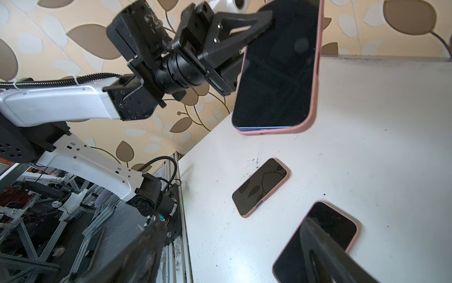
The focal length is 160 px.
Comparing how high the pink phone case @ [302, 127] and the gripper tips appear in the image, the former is higher.
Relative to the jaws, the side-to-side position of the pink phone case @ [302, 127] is 0.052 m to the right.
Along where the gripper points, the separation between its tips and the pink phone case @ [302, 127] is 0.042 m.
